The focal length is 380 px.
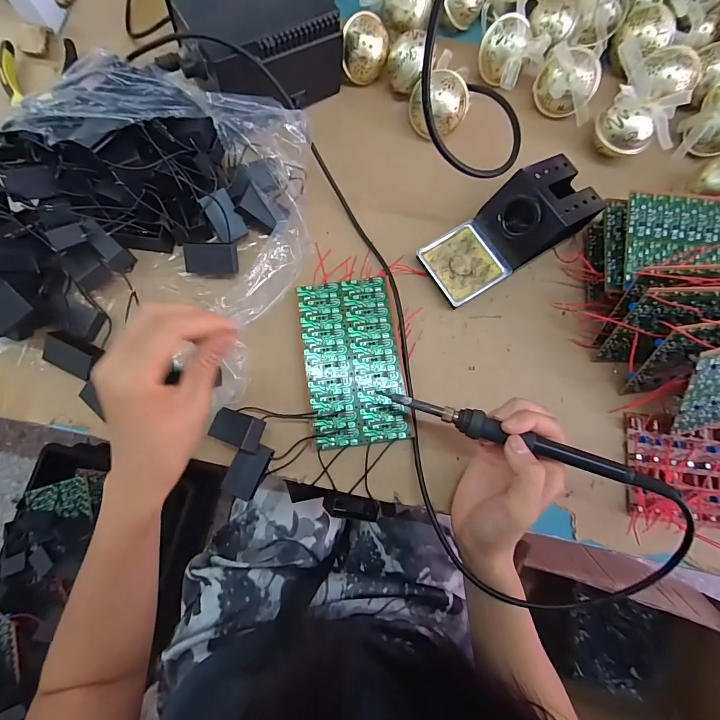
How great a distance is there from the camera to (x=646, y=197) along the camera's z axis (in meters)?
0.368

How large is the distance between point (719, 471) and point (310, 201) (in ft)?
1.536

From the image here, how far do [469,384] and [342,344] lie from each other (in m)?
0.131

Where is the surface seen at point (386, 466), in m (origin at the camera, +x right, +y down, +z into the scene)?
(0.024, 0.101, 0.362)

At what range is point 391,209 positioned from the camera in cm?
42.6

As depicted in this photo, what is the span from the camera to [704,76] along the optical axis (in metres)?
0.428

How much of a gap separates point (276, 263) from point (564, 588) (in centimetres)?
102.4

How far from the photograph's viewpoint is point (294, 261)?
0.369 m

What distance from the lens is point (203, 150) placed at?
0.358m

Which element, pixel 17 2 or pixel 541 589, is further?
pixel 541 589

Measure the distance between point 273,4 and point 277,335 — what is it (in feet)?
1.027

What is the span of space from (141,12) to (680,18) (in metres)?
0.602

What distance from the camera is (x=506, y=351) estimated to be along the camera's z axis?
0.390 m

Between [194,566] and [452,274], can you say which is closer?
[452,274]

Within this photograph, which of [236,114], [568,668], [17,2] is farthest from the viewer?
[568,668]

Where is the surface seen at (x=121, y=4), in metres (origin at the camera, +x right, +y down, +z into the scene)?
(-0.293, -0.437, 0.453)

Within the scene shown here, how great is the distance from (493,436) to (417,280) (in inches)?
7.02

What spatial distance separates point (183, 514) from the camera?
0.792m

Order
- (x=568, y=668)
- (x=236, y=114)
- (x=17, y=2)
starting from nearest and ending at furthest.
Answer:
(x=236, y=114)
(x=17, y=2)
(x=568, y=668)

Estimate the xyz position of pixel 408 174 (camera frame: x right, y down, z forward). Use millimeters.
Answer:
(53, -208, 429)

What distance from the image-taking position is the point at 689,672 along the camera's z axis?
2.595 ft

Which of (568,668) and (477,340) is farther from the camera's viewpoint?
(568,668)

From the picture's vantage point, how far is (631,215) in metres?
0.368
